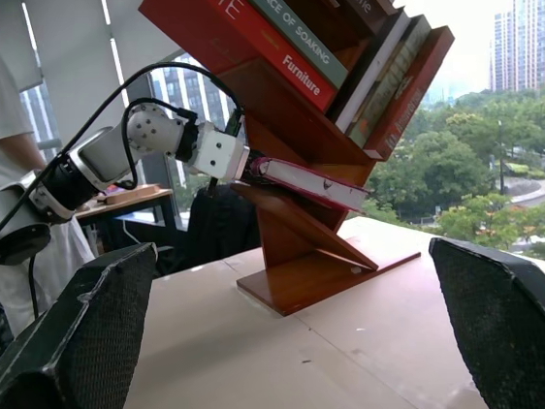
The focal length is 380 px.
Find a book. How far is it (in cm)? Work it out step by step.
Position in the image: (380, 145)
Edge pixels: (373, 158), (448, 28)
Span in pixels = sqrt((448 - 373)**2 + (158 - 28)**2) = 150 px
True span ~ 19.8 cm
Depth = focal length * true span / span in pixels = 380 * 19.8 / 150 = 50.2 cm
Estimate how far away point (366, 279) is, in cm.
54.9
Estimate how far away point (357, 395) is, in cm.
34.4
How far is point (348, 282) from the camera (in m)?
0.542
